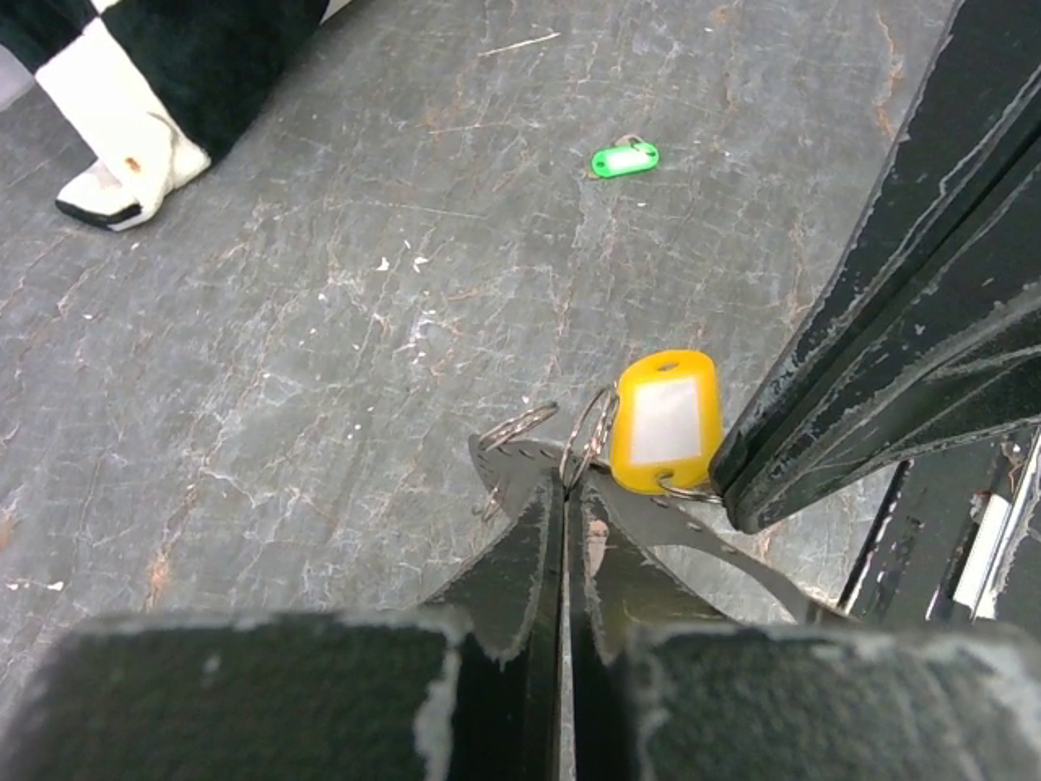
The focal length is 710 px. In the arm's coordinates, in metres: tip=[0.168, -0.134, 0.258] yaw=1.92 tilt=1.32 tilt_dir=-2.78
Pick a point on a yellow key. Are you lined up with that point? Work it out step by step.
Yellow key: pixel (667, 430)
Going straight down, the gripper lands at: (588, 627)
Offset right in the picture: about 0.020 m
Offset up in the picture: about 0.002 m
Picture right, in the arm's axes = (cos(yaw), sin(yaw)) = (cos(1.92), sin(1.92)) = (-0.342, 0.940)
Picture up, in the arm's axes = (-sin(yaw), cos(yaw)) = (-0.940, -0.342)
Move = offset right * picture right + offset up * picture up = 0.020 * (-0.342, 0.940) + 0.002 * (-0.940, -0.342) = (-0.009, 0.018) m
New position = tip + move = (0.168, -0.134) + (-0.009, 0.018) = (0.159, -0.116) m
Length of the move = sqrt((-0.009)^2 + 0.018^2) = 0.02012 m
Lined up (within 0.02 m)? 0.02012 >= 0.02, so no
